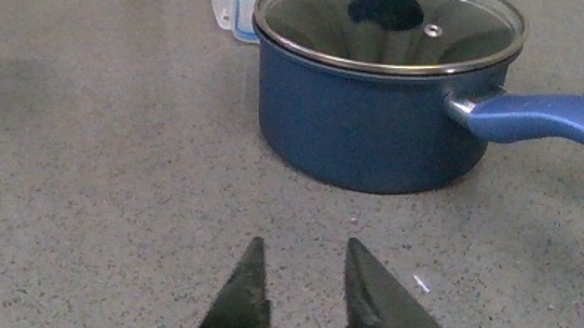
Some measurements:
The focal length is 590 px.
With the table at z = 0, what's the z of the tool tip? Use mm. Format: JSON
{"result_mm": 153}
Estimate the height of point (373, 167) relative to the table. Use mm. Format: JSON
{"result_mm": 22}
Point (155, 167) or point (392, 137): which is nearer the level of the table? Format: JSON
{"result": "point (155, 167)"}
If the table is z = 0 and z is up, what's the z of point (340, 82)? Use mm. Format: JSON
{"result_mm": 77}
